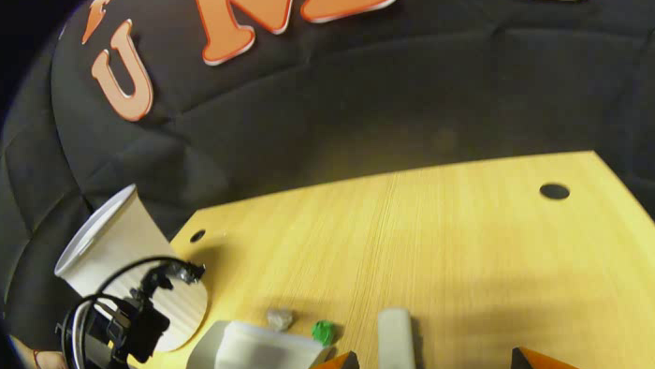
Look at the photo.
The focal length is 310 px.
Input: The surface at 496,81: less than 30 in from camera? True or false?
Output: True
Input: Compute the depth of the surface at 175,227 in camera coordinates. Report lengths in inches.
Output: Estimated at 32.0 in.
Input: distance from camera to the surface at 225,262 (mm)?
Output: Around 533 mm.
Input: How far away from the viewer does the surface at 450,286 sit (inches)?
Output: Somewhere near 12.0 in.
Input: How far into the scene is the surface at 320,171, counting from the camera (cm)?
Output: About 60.0 cm from the camera.
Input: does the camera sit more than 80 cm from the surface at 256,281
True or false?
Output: False
